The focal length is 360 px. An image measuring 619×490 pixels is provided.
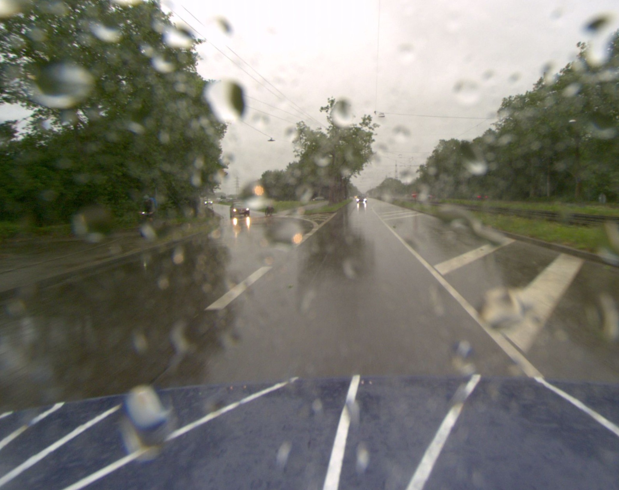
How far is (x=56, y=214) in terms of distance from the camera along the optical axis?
19732 millimetres

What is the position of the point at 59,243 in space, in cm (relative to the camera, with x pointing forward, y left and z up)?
(1656, 1022, 22)

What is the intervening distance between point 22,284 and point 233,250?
514 centimetres

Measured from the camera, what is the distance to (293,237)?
1496cm

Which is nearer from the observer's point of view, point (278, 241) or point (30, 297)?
point (30, 297)

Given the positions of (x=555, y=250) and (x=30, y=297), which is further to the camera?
(x=555, y=250)

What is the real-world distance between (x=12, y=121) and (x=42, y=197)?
7614 millimetres

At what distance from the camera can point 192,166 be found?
34615mm

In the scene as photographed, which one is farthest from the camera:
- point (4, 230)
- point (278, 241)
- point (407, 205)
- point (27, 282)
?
point (407, 205)

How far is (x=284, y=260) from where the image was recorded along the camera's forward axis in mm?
9769

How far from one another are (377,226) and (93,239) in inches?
520

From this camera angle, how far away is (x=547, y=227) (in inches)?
422

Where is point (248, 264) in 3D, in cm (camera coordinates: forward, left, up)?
(943, 145, -46)

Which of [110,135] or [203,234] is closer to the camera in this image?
[203,234]

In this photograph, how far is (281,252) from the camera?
11.0 meters

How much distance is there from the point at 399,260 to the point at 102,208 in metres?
19.3

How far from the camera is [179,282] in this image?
790cm

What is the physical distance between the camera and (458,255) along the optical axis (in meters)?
8.84

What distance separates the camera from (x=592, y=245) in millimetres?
7305

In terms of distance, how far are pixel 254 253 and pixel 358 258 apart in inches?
133

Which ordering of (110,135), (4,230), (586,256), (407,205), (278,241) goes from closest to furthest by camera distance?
(586,256), (278,241), (4,230), (110,135), (407,205)

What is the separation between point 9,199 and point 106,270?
11.5 meters

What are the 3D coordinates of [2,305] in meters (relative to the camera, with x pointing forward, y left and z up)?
(6.92, 5.05, -0.94)
